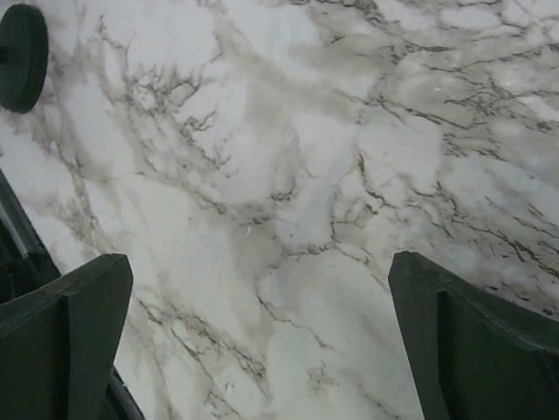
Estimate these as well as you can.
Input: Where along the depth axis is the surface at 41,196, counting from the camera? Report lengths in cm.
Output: About 44.9 cm
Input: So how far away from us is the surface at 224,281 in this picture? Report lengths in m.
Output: About 0.277 m
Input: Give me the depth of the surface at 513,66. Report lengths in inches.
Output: About 6.8 in
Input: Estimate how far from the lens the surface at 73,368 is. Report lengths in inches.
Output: About 4.3 in
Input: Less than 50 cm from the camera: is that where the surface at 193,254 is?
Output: Yep
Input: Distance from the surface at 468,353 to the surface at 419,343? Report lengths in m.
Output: About 0.032 m
